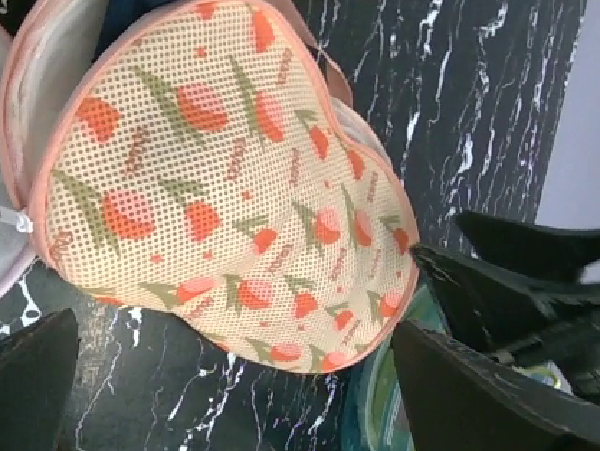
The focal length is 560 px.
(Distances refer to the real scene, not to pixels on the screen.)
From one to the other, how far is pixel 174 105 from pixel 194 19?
0.133ft

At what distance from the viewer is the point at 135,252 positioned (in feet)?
0.854

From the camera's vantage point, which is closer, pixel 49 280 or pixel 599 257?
pixel 49 280

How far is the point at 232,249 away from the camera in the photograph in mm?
304

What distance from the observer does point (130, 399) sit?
34.1 centimetres

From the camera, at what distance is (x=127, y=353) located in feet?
1.094

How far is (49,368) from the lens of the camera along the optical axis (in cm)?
11.9

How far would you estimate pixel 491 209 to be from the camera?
27.91 inches

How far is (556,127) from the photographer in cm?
81.9

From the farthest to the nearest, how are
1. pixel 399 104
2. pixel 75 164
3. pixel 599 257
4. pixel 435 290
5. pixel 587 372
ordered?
pixel 399 104, pixel 599 257, pixel 435 290, pixel 587 372, pixel 75 164

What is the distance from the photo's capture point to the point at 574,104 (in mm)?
843

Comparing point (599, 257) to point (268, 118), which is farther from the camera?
point (599, 257)

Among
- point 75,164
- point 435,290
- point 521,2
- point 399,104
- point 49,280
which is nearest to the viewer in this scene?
point 75,164

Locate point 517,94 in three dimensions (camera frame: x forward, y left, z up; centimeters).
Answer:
(69.7, -25.5, 15.4)

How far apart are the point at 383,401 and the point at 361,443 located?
45 millimetres

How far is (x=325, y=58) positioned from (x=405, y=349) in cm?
31.3

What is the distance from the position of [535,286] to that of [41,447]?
29.1 centimetres

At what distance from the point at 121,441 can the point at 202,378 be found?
7.0cm

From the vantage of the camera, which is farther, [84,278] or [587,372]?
[587,372]

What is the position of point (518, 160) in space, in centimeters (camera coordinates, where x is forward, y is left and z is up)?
(74.0, -27.4, 8.1)

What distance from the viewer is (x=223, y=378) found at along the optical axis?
0.404m

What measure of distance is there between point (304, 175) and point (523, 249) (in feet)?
0.613

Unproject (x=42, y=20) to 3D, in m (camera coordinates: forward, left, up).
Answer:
(0.222, 0.105, 0.083)
